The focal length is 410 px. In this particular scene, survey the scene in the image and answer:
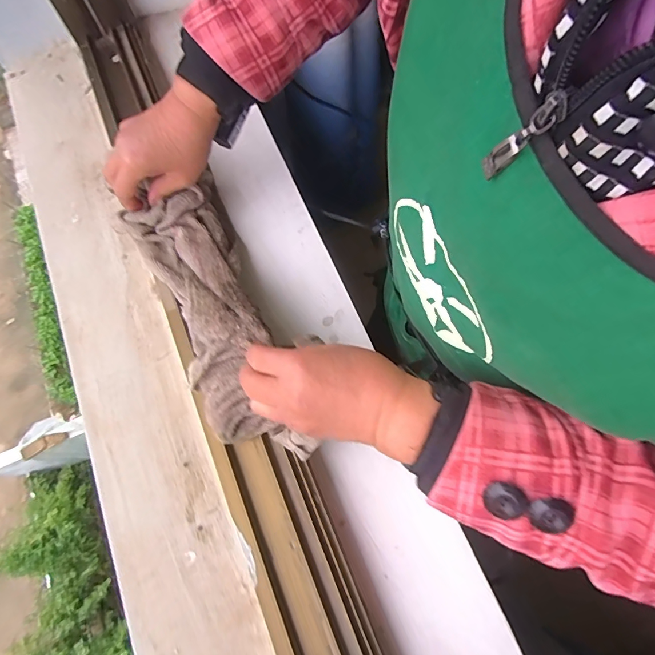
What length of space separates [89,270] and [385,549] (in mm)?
411

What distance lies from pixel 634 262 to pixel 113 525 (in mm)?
421

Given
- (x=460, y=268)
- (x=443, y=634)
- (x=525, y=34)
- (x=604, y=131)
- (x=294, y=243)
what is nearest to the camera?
(x=604, y=131)

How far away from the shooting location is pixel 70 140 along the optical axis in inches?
20.25

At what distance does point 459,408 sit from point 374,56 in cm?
76.6

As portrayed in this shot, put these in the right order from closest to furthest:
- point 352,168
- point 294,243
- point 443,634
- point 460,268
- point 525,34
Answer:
point 525,34
point 460,268
point 443,634
point 294,243
point 352,168

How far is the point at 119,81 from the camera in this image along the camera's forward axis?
1.733 feet

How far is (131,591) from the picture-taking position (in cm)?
34.6

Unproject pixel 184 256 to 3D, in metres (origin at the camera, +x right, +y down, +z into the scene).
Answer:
(-0.140, -0.069, 0.404)

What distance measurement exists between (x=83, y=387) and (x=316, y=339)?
238 mm

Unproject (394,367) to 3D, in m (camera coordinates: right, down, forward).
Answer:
(0.047, 0.028, 0.290)

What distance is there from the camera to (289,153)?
84.8 cm

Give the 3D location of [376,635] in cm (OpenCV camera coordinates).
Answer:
(3.9, 24.6, 32.8)

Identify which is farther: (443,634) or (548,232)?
(443,634)

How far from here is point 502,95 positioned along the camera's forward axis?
156mm

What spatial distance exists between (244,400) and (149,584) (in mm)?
180

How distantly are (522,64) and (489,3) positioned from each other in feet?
0.108

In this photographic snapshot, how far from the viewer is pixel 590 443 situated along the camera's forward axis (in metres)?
0.244

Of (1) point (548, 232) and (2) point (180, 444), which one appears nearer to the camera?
(1) point (548, 232)

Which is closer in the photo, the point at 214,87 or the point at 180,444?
the point at 214,87

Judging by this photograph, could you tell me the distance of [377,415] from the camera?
27.3 centimetres

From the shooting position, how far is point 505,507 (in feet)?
0.775

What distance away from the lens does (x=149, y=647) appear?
334 millimetres
